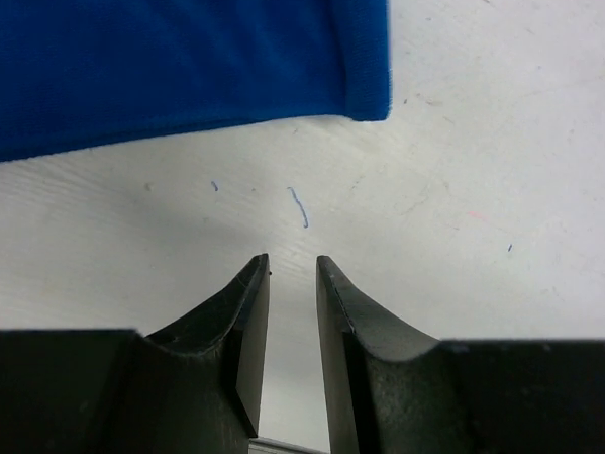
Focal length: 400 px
> Determine whether the gripper is lined up with the blue cloth at (84, 57) to a tolerance of 4 centimetres.
no
> What is the remaining forward travel for the fingers to reach the blue cloth at (84, 57)?
Approx. 7.4 centimetres.
